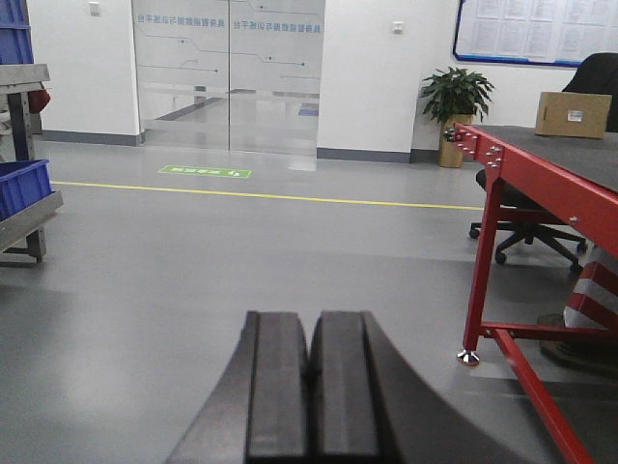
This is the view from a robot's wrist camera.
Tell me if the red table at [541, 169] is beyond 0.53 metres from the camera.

Yes

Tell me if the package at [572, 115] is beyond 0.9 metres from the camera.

Yes

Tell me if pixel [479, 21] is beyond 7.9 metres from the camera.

No

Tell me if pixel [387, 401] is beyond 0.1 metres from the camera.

No

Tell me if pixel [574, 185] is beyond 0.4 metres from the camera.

Yes

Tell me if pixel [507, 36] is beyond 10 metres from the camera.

No

